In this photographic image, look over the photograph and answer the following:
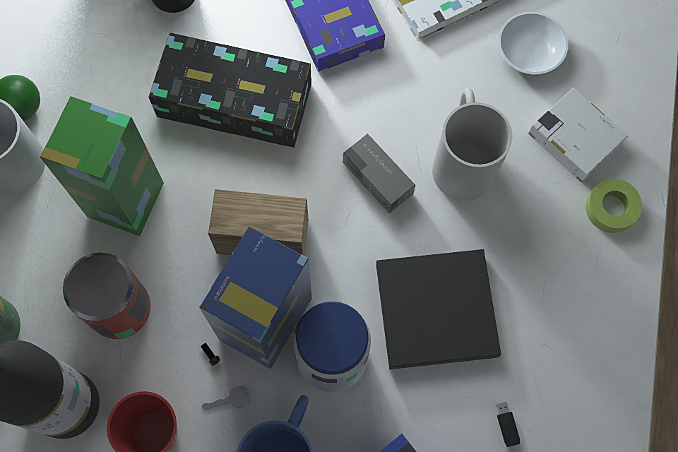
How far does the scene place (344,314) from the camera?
96.3 centimetres

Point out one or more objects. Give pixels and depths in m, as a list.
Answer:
- box (231, 90): 1.112 m
- ball (20, 94): 1.116 m

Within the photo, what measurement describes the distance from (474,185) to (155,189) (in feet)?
1.230

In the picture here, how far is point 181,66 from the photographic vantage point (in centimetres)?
112.1

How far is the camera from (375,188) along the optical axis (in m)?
1.104

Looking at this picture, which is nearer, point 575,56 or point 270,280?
point 270,280

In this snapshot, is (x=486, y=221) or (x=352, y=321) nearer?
(x=352, y=321)

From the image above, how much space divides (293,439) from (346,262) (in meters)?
0.214

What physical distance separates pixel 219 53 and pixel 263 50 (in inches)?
3.30

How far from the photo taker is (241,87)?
1113 millimetres

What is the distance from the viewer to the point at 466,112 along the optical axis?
3.505 ft

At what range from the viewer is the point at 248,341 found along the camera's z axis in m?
0.950

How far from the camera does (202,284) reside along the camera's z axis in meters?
1.101

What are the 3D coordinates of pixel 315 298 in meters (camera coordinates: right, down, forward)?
(-0.028, 0.085, 1.097)

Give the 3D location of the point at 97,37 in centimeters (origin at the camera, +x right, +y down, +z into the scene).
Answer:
(-30.7, -24.0, 119.8)

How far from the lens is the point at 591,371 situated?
1.074 metres

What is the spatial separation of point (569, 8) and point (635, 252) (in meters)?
0.333

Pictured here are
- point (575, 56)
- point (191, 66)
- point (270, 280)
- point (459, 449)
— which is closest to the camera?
point (270, 280)
